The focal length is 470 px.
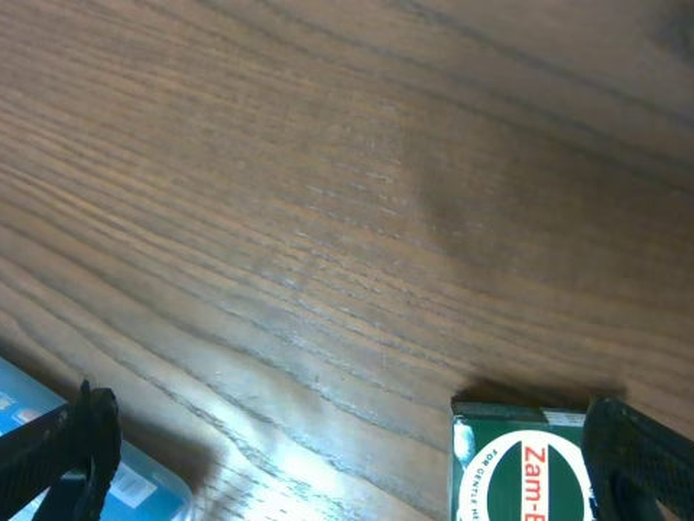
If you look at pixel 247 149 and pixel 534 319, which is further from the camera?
pixel 247 149

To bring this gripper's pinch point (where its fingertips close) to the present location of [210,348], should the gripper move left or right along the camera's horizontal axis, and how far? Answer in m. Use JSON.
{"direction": "left", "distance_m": 0.068}

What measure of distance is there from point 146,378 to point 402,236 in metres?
0.146

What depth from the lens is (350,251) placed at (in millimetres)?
222

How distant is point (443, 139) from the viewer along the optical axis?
21.6cm

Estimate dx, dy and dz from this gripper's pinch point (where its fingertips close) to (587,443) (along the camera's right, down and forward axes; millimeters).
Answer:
(50, 4, 3)

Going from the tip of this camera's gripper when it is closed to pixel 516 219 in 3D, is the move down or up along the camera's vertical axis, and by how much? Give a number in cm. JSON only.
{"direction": "up", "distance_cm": 5.3}

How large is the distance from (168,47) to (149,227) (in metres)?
0.094

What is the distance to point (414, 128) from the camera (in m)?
0.219

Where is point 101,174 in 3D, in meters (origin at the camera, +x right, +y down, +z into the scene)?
(-0.128, -0.045, 0.245)

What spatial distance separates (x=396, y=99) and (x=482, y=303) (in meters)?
0.103

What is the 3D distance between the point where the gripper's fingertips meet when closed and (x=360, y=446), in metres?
0.133

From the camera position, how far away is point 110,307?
0.241 m

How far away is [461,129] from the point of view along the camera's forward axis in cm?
21.5

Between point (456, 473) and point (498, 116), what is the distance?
0.155 metres

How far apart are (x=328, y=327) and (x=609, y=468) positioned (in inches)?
5.71

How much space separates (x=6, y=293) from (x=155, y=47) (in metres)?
0.154

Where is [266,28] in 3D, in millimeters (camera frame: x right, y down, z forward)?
(-40, -116, 233)

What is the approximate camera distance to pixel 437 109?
0.713ft

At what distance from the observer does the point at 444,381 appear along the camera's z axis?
0.212 meters

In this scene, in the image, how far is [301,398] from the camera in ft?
0.730

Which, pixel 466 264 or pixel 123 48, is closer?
pixel 466 264

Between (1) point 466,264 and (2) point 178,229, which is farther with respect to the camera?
(2) point 178,229

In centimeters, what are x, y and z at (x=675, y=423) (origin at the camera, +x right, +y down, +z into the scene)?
(13.9, 6.9, 19.6)

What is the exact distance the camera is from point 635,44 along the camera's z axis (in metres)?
0.204
